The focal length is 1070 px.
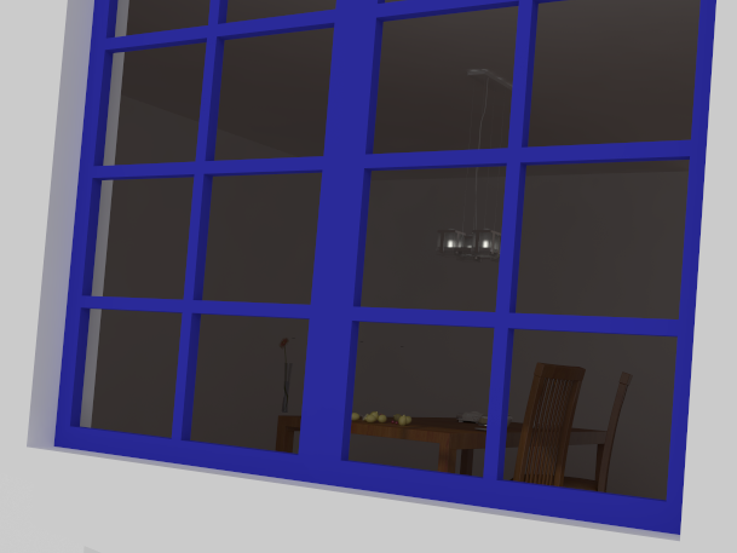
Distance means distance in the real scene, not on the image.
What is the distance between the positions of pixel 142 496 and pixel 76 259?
0.69 m

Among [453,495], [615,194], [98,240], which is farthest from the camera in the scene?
[615,194]

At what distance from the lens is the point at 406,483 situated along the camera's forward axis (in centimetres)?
223

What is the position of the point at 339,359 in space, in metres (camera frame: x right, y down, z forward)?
(-0.06, 0.18, 2.37)

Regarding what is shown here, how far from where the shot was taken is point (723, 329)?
5.95 feet

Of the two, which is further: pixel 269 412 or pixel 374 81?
pixel 269 412

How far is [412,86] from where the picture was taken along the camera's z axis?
578 cm

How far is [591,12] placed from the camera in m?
4.39

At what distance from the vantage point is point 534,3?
2.21m

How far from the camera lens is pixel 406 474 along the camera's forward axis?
2.23 m

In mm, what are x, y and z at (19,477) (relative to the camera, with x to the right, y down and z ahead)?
(-877, 509, 2774)

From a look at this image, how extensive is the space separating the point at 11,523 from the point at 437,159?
4.75 ft

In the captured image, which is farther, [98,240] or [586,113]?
[586,113]

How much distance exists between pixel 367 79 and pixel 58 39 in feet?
3.05

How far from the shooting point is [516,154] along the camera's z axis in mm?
2178

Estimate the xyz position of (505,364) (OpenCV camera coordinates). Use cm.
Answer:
(27, 18, 214)

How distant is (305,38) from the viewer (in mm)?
5131

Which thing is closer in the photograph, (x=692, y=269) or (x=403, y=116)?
(x=692, y=269)

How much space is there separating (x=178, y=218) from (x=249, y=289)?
828mm

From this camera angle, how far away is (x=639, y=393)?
7.21 m

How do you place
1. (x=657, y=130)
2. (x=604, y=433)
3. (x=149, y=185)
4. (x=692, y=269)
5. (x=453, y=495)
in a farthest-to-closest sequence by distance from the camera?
1. (x=149, y=185)
2. (x=657, y=130)
3. (x=604, y=433)
4. (x=453, y=495)
5. (x=692, y=269)

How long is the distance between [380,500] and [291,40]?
3.43 meters

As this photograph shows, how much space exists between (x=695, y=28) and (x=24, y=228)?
2890 millimetres
